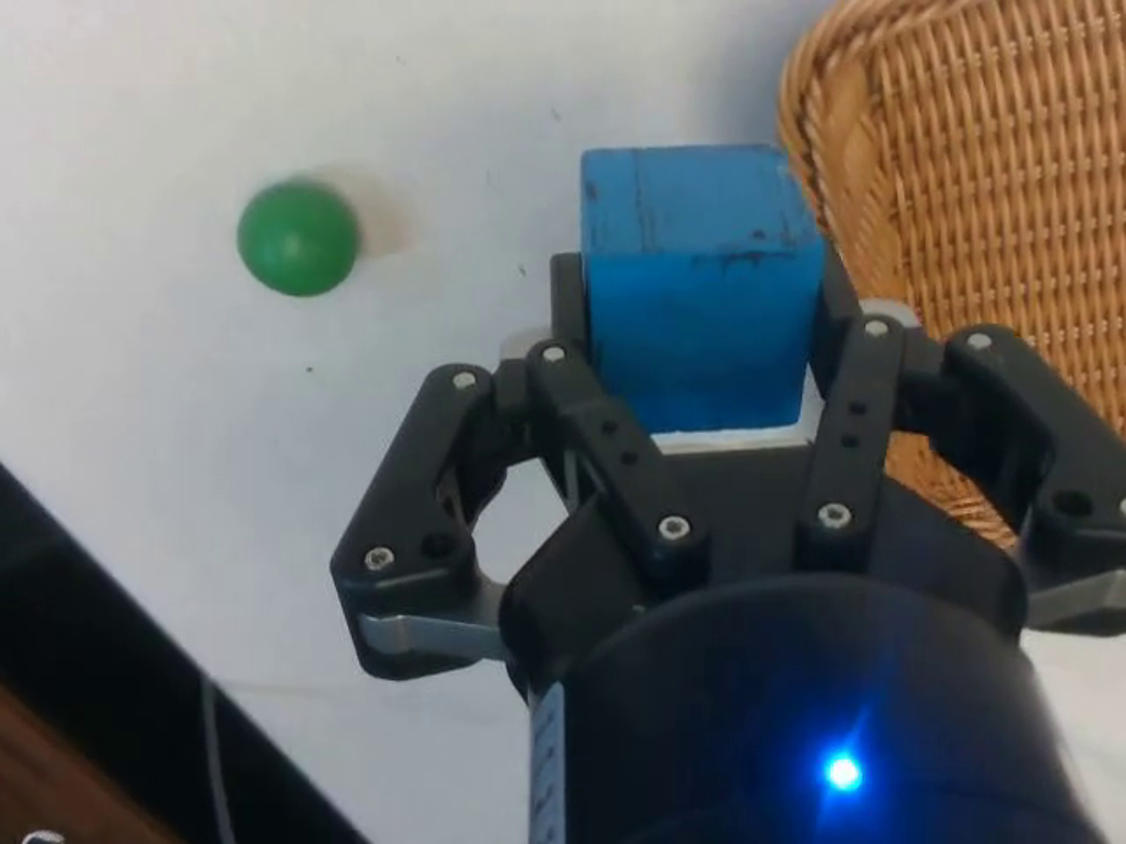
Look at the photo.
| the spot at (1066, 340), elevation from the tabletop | 16 mm |
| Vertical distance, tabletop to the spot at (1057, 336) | 16 mm |
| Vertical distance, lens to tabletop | 364 mm |
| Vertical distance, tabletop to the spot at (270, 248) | 38 mm |
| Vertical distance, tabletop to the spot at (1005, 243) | 16 mm |
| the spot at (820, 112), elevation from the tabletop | 66 mm |
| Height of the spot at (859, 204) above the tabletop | 38 mm |
